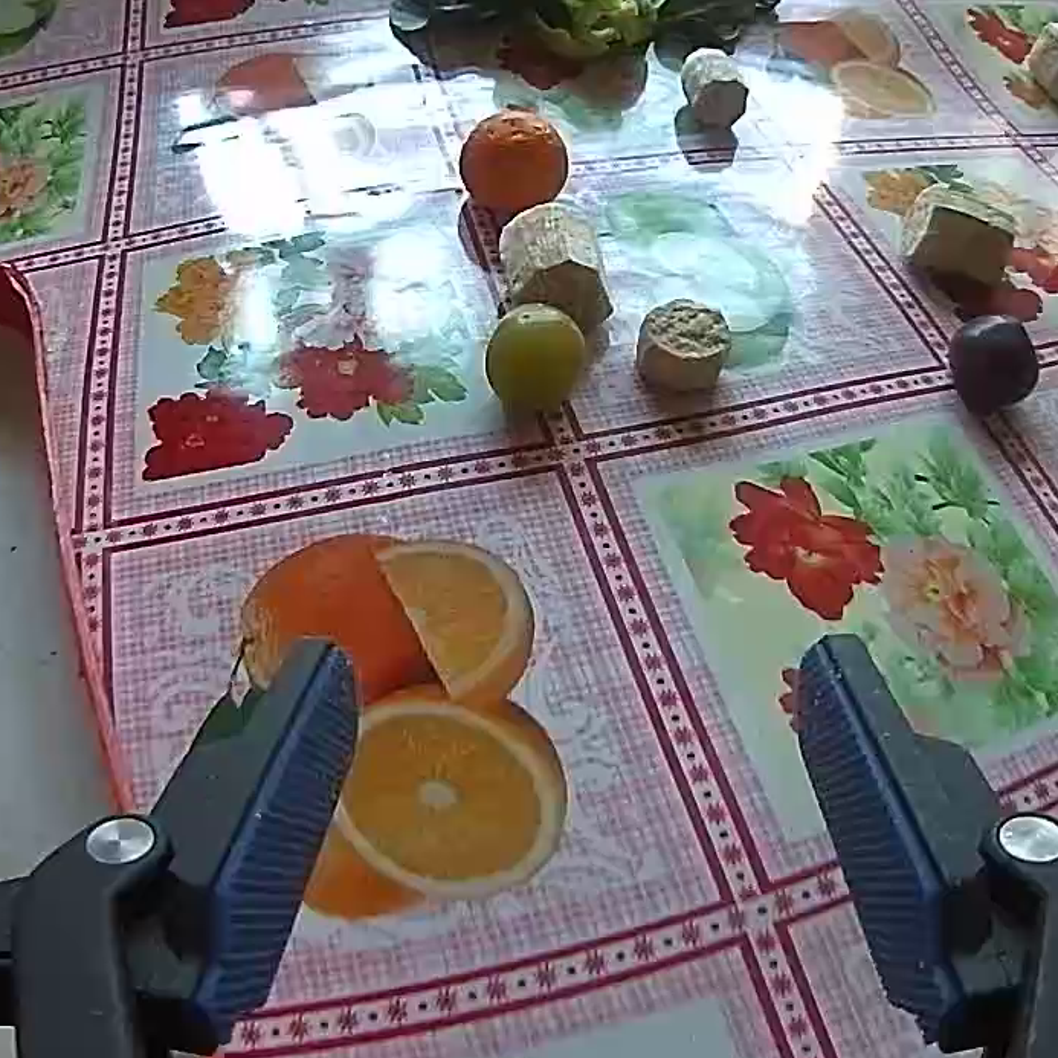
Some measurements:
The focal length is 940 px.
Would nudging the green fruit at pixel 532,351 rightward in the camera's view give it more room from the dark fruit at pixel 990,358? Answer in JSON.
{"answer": "no"}
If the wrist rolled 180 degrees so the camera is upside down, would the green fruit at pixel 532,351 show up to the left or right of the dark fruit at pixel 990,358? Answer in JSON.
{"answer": "right"}
